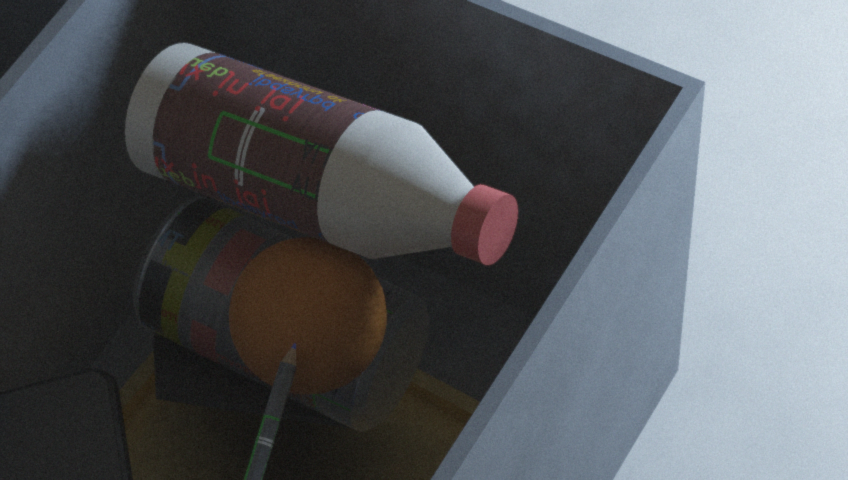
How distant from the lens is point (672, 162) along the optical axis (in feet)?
3.255

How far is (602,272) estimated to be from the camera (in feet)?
3.151

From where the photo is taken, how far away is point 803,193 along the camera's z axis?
1.226 meters

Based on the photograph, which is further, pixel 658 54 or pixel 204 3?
pixel 658 54

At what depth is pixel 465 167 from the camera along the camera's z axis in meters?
1.117

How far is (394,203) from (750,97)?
0.356 meters

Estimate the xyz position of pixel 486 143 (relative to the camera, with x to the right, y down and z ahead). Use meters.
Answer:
(0.028, -0.044, 1.093)

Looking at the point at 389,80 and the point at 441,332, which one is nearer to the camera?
the point at 389,80

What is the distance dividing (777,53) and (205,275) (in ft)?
1.238

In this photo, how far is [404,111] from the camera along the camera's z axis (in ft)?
3.635

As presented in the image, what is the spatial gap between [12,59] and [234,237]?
27.0cm

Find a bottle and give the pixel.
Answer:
(308, 159)

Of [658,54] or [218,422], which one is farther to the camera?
[658,54]

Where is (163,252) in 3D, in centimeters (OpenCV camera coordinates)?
(-11.6, 0.6, 107.1)

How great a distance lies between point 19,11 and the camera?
4.280 ft

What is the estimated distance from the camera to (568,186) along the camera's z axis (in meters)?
1.084

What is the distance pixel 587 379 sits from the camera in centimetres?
100.9

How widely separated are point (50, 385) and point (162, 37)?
19.4cm
